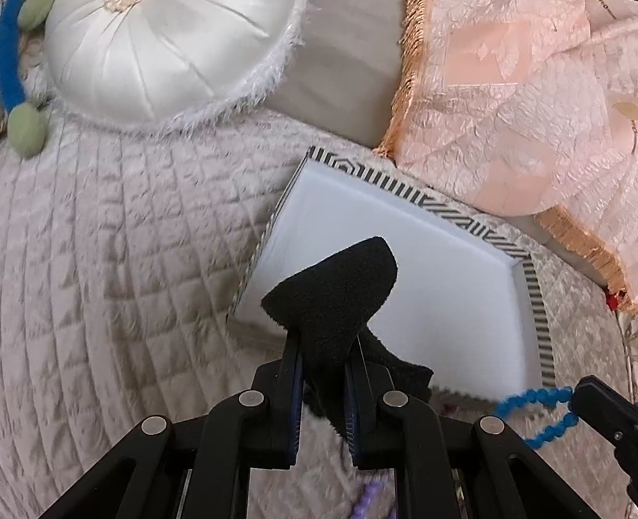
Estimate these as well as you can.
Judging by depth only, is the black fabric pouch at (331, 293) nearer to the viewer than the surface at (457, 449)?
no
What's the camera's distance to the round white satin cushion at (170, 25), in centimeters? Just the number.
24.4
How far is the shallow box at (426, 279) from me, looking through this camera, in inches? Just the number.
12.7
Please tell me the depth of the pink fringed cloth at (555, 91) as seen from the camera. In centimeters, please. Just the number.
32.0
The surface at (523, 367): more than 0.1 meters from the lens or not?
yes
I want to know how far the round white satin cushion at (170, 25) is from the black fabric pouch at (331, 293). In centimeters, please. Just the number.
33.7
